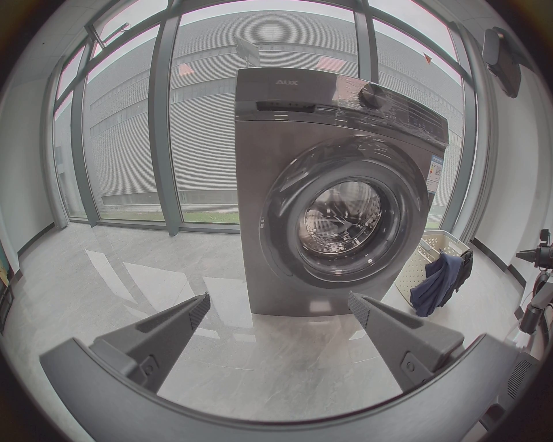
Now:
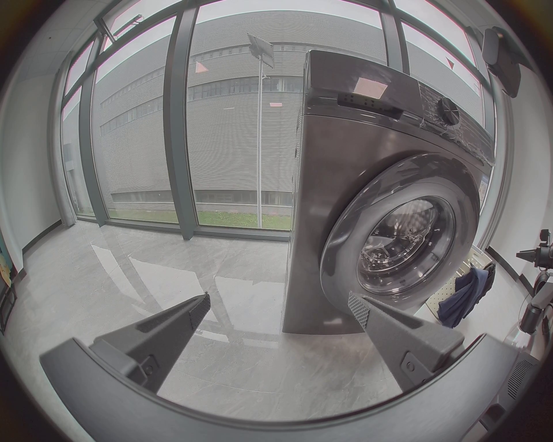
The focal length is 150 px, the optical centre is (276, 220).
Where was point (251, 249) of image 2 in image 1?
[231, 241]
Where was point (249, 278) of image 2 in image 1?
[226, 268]
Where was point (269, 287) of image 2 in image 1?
[244, 274]
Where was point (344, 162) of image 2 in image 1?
[267, 155]
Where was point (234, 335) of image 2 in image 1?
[208, 315]
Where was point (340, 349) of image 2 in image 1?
[306, 331]
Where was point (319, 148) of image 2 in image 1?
[247, 146]
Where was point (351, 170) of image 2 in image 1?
[275, 161]
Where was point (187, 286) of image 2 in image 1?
[170, 275]
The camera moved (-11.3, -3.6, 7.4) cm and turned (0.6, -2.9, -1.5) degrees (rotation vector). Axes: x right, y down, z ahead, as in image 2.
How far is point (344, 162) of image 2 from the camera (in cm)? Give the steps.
Same point in image 1: (267, 155)
Lens distortion: too large to triangulate
Estimated depth ≈ 22.9 cm
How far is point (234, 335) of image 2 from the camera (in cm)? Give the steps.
Same point in image 1: (208, 315)
Lens distortion: too large to triangulate
Estimated depth ≈ 50.6 cm
